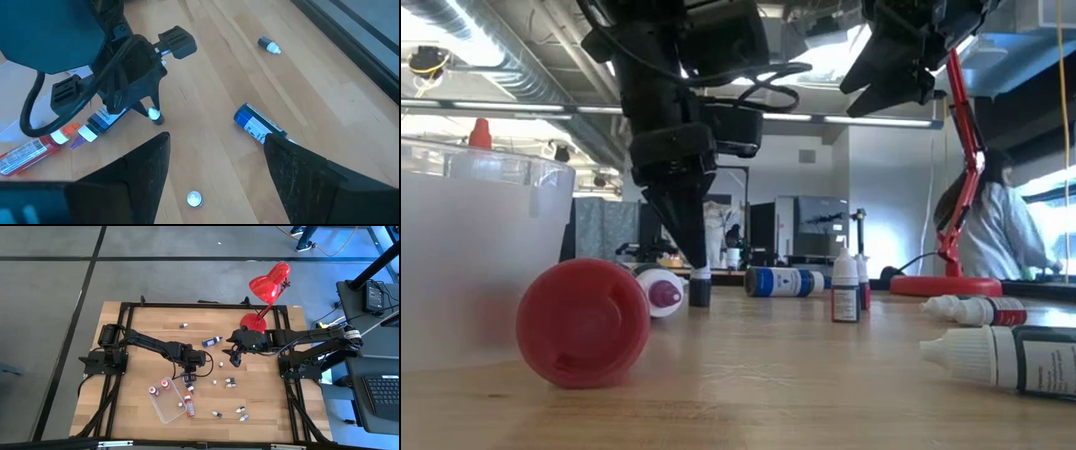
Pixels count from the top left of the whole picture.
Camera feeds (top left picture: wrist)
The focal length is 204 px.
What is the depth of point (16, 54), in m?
0.13
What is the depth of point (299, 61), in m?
0.38
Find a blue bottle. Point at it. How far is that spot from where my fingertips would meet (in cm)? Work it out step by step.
Where the fingertips would meet: at (218, 146), depth ≈ 10.9 cm
Blue bottle: at (256, 126), depth ≈ 29.4 cm
Ahead = object depth − fingertip depth = 29.4 − 10.9 = 18.5 cm
Right of the fingertips ≈ 7.2 cm
Down from the fingertips ≈ 0.2 cm
Total distance = √(ahead² + right² + down²) = √(18.5² + 7.2² + 0.2²) = 19.9 cm
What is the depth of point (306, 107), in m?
0.34
